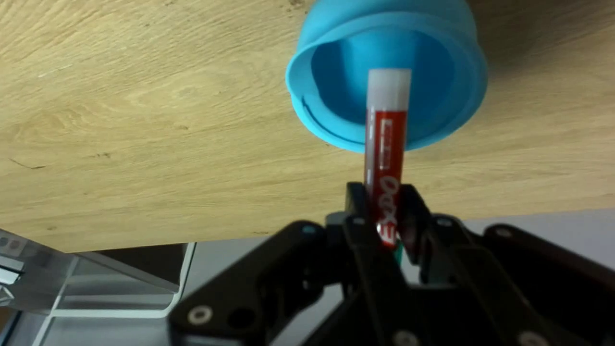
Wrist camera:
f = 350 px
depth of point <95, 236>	64 cm
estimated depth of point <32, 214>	57 cm
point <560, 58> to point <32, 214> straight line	71 cm
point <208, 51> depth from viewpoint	26 cm
